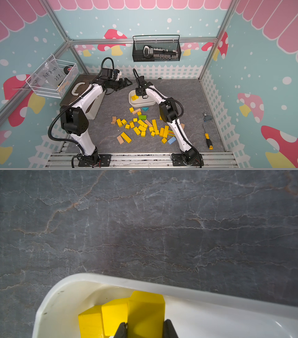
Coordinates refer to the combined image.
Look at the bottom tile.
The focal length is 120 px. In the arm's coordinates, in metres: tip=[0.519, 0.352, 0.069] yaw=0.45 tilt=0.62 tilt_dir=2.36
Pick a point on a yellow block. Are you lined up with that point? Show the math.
Yellow block: pixel (145, 319)
Spot straight below the gripper: (143, 331)
Offset right in the image: about 0.004 m
Offset up in the image: about 0.011 m
Image right, in the arm's axes = (cos(yaw), sin(yaw)) = (cos(0.45), sin(0.45)) = (0.900, 0.435)
Image up, in the arm's axes = (-sin(yaw), cos(yaw)) = (-0.435, 0.900)
Move = offset right * image right + offset up * image up = 0.004 * (0.900, 0.435) + 0.011 * (-0.435, 0.900) = (-0.001, 0.012) m
Target = tip + move = (0.519, 0.352) + (-0.001, 0.012) = (0.518, 0.364) m
Distance to move = sqrt((-0.001)^2 + 0.012^2) = 0.012 m
Lined up (within 0.02 m)? 0.012 < 0.02, so yes
